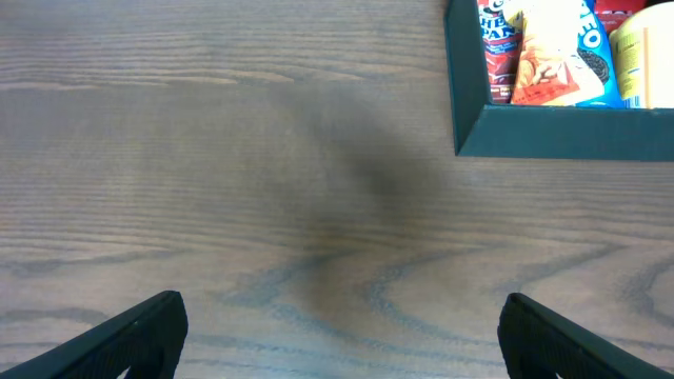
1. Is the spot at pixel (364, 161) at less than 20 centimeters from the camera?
No
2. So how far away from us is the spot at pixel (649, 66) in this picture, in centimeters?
25.8 centimeters
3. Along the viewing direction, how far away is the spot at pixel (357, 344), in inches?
10.3 inches
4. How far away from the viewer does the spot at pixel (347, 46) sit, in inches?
14.8 inches
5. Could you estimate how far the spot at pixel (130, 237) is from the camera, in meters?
0.302 meters
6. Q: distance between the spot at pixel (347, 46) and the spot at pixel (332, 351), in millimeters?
303 millimeters
